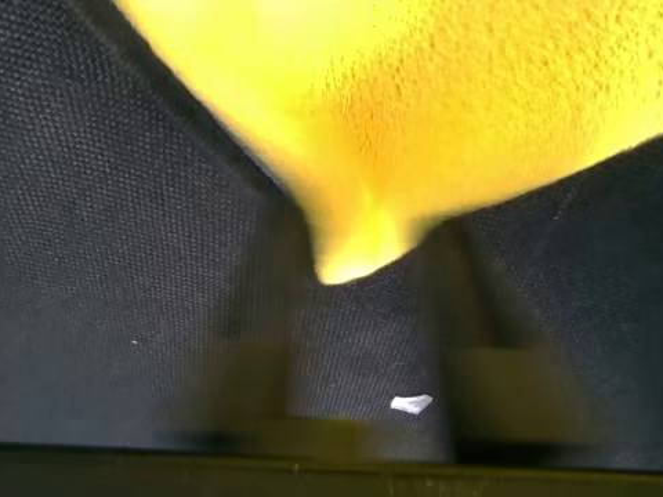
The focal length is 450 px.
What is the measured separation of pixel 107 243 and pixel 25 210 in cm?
2.6

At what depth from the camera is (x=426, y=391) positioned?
17.3cm

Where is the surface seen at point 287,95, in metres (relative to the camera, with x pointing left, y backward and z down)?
(0.011, -0.111, -0.038)

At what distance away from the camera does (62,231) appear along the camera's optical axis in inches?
5.54

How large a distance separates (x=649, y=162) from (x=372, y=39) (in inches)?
3.14

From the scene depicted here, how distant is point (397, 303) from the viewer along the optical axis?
15.0cm

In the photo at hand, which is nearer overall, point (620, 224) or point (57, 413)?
point (620, 224)

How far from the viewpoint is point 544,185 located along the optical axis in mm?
124

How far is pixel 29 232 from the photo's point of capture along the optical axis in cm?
14.2

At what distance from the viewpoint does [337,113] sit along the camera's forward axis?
11.3 cm

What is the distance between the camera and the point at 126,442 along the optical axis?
0.209m

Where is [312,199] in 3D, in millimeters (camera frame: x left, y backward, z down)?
(5, -127, -14)

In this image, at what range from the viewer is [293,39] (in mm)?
103

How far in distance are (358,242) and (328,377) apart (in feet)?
0.213

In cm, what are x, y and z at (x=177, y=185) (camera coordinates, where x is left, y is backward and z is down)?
(4.5, -12.9, -1.8)

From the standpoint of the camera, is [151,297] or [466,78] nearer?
[466,78]

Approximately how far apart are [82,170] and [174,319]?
60 millimetres

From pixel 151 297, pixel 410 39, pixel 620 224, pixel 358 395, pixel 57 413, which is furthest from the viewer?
pixel 57 413

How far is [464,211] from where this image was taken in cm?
13.0

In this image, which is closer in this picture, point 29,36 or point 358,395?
point 29,36

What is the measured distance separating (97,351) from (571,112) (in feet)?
0.589

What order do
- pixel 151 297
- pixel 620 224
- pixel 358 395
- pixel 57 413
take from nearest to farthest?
pixel 620 224 → pixel 151 297 → pixel 358 395 → pixel 57 413

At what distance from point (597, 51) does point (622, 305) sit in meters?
0.083
